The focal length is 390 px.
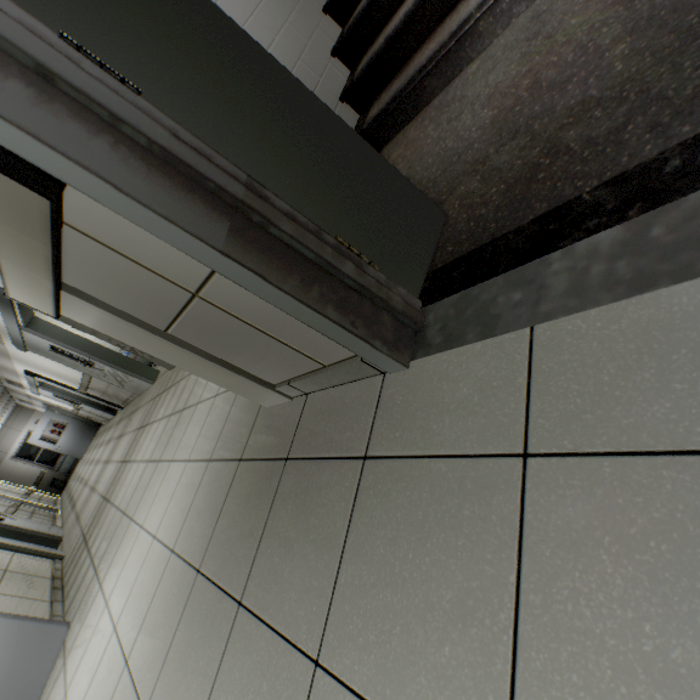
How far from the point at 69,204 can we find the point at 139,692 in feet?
6.33

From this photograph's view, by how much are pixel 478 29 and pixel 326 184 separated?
1.39 meters

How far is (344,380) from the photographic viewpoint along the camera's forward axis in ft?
4.67

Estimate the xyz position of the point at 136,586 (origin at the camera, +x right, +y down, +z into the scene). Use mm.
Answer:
(-1284, 1418, 2297)

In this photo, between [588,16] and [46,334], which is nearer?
[588,16]

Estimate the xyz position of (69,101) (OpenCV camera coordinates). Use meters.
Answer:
(-0.58, -0.51, 0.78)

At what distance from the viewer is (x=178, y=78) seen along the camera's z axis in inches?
37.0

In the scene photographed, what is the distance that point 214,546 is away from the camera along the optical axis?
169 centimetres

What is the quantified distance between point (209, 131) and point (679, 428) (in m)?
1.14

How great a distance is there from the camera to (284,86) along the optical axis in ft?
3.60

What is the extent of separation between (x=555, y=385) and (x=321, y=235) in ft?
2.32

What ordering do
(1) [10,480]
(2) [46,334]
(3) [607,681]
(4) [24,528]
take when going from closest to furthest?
(3) [607,681], (2) [46,334], (4) [24,528], (1) [10,480]

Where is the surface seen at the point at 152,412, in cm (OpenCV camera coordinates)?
(-277, 87, 536)

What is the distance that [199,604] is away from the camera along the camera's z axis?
5.07 feet

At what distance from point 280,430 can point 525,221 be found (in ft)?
4.06

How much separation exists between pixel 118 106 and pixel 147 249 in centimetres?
33

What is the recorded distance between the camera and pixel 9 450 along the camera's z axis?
16.4m

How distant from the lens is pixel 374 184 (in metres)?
1.25

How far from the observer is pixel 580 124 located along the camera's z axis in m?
1.09

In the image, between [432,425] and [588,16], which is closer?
[432,425]

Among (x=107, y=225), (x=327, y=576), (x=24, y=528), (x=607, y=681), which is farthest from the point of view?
(x=24, y=528)

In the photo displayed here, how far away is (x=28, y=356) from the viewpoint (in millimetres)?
7966

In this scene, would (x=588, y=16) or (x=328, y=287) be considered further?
(x=588, y=16)
